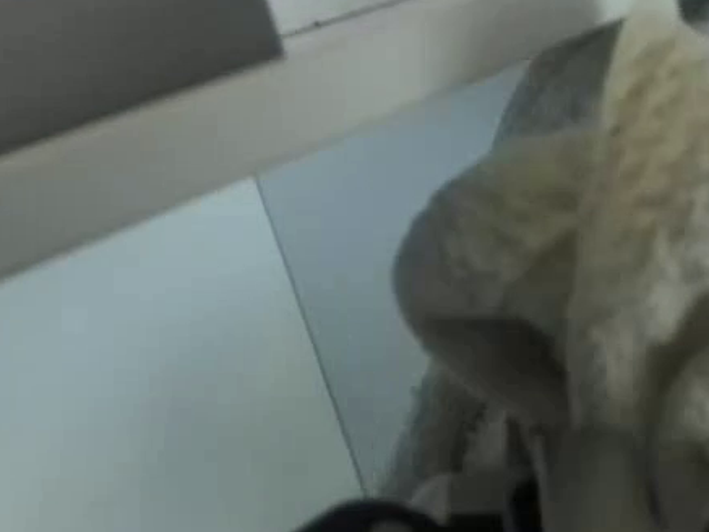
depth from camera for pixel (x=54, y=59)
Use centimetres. roughly 12 centimetres
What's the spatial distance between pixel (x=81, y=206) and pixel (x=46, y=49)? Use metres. roughly 0.02 metres
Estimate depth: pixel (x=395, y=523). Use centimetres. roughly 12 centimetres
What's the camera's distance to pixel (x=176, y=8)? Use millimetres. roughly 132 millimetres
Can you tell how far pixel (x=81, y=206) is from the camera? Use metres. roughly 0.11 metres
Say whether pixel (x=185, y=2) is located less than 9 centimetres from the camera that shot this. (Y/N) N
